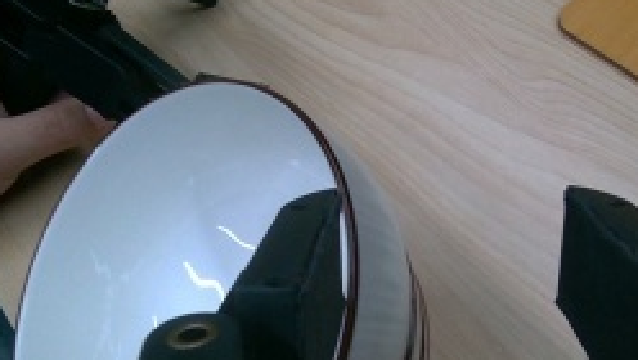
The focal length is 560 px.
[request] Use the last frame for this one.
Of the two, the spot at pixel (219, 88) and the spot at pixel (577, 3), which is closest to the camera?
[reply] the spot at pixel (219, 88)
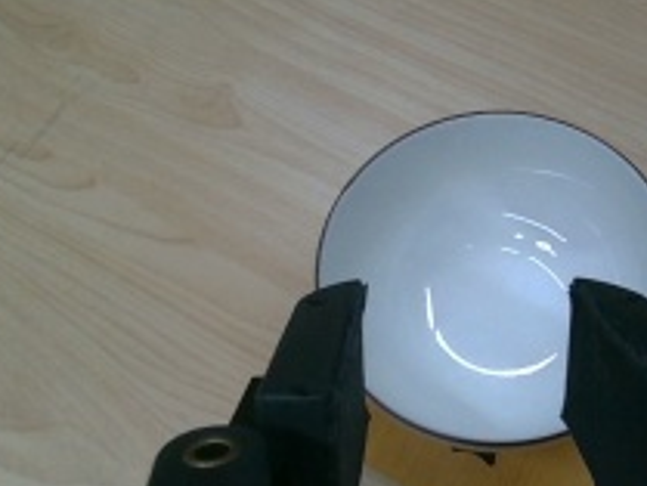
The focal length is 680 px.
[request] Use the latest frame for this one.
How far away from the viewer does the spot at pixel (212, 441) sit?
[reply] roughly 7.3 centimeters
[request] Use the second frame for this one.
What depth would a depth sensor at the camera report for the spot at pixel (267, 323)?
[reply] roughly 29.5 centimeters
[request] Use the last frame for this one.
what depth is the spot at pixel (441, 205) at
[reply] roughly 23.8 centimeters
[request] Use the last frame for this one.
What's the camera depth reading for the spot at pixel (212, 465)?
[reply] roughly 6.8 centimeters
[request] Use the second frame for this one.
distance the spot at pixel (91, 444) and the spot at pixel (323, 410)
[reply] roughly 25.0 centimeters
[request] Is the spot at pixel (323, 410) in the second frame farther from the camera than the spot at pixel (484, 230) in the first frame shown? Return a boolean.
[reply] false
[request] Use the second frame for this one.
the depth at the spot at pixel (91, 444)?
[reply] roughly 29.3 centimeters
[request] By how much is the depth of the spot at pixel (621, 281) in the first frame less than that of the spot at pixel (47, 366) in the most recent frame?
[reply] 23.8 centimeters
